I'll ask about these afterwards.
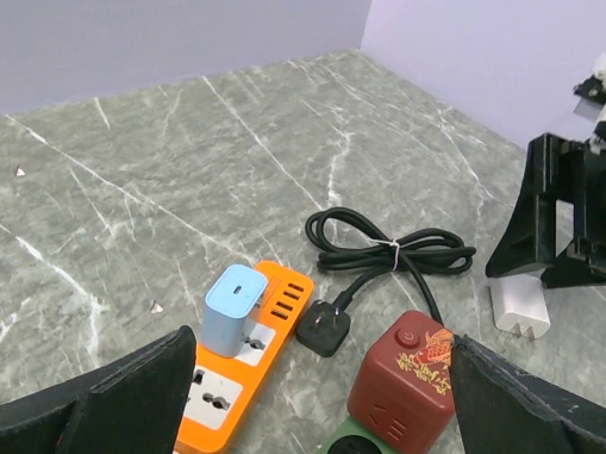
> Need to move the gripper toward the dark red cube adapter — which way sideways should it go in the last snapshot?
right
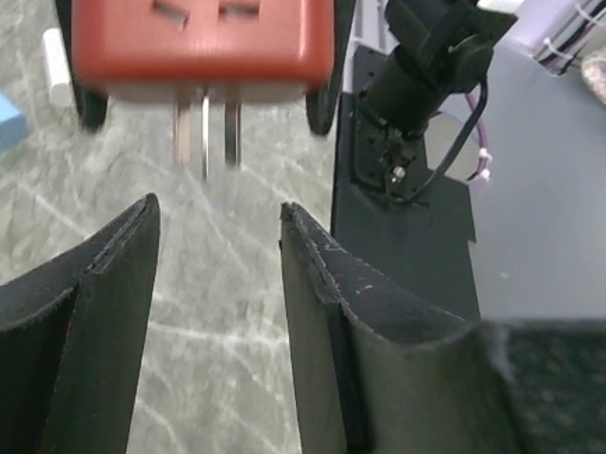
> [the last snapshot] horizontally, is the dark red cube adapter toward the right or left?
left
